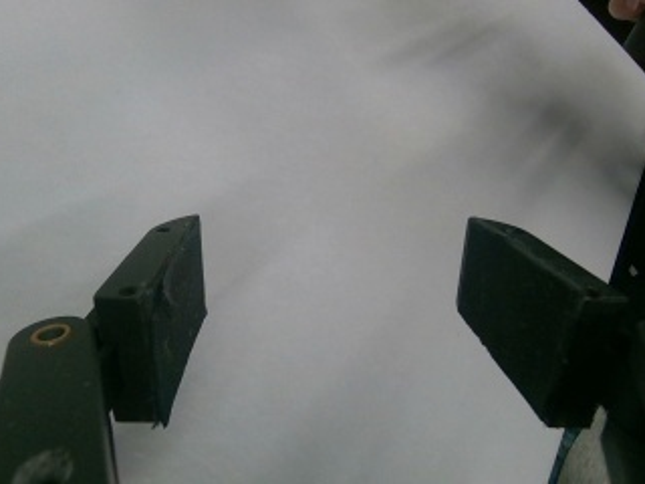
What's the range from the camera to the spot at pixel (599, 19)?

about 0.48 meters

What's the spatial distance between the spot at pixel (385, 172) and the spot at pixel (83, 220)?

about 0.14 meters

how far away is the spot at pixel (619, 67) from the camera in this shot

about 0.44 meters

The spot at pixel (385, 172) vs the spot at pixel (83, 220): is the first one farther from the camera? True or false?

true

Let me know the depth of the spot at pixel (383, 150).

about 0.23 meters

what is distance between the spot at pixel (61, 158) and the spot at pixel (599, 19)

about 0.55 meters

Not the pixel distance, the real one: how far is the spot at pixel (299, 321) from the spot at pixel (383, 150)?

about 0.11 meters

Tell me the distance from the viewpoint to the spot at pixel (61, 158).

about 0.14 meters

